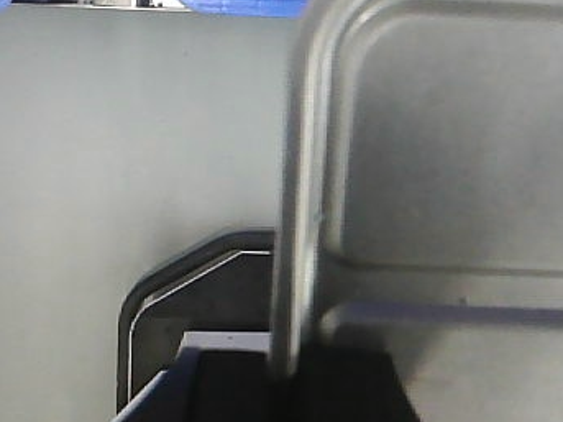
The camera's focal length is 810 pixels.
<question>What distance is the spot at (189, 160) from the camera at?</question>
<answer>101.8 centimeters, roughly.</answer>
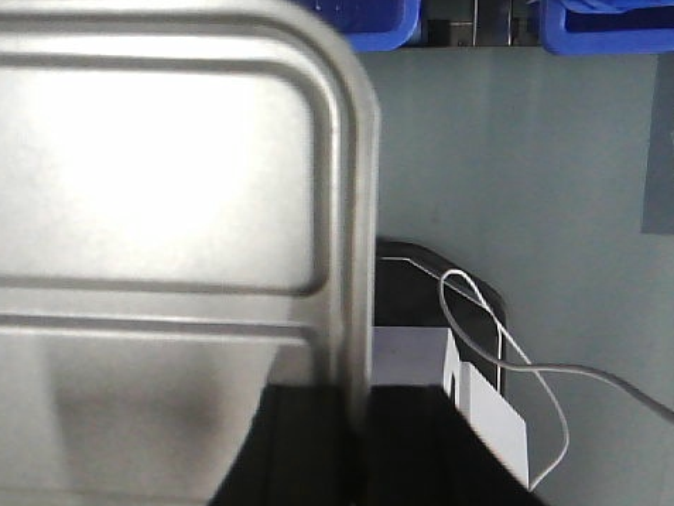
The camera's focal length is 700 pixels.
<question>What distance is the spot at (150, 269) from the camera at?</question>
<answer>12.2 centimeters, roughly.</answer>
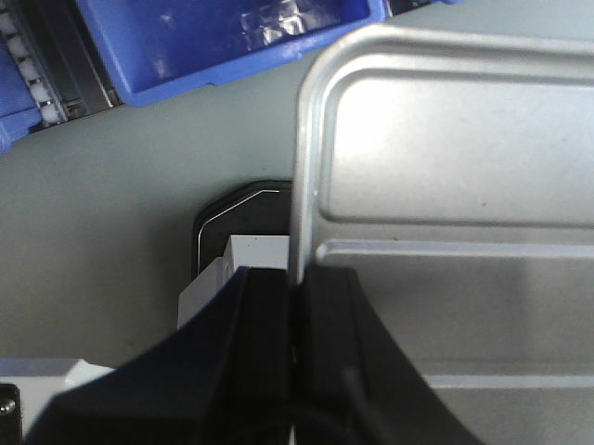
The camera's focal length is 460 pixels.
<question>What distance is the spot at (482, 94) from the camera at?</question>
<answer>12.4 centimeters, roughly.</answer>
